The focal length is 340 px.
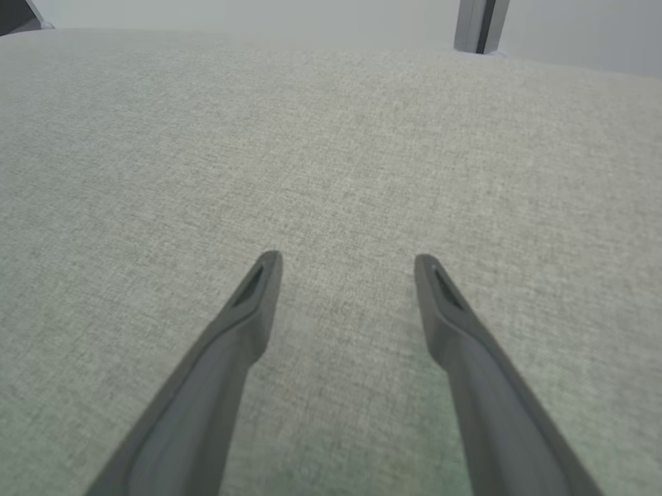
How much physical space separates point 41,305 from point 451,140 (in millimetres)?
192

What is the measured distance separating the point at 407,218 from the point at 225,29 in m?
0.666

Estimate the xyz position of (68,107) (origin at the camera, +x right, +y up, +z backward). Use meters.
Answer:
(-0.177, 0.095, -0.231)

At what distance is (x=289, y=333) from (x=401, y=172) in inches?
3.48

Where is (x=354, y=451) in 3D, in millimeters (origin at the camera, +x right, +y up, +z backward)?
(6, -55, -91)

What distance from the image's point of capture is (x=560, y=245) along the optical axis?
12.0cm

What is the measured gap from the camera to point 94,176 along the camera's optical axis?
6.98 inches

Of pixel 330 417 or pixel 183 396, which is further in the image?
pixel 330 417

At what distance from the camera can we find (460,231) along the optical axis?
12.9 centimetres

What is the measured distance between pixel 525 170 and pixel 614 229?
0.043m

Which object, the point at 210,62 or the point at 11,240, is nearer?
the point at 11,240

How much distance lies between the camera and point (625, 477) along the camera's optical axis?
79mm

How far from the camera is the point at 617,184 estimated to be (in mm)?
136

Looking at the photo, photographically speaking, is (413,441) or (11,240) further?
(11,240)

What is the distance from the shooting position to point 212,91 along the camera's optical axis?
0.736 ft

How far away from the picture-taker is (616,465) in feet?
0.263

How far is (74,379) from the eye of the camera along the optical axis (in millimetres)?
114

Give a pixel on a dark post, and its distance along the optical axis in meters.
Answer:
(480,24), 0.451 meters
